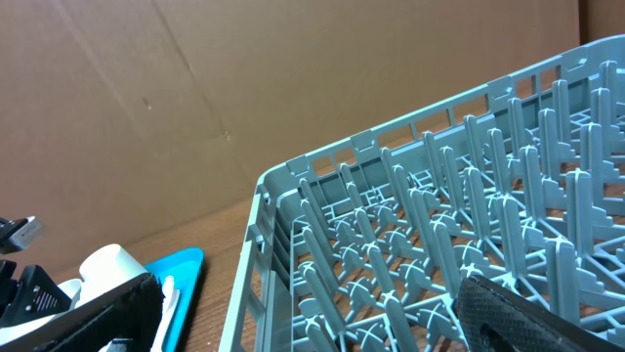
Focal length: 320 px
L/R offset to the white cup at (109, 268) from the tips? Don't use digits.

Two hundred seventy-eight millimetres to the left

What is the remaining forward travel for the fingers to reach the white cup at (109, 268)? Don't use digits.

Two hundred sixty-eight millimetres

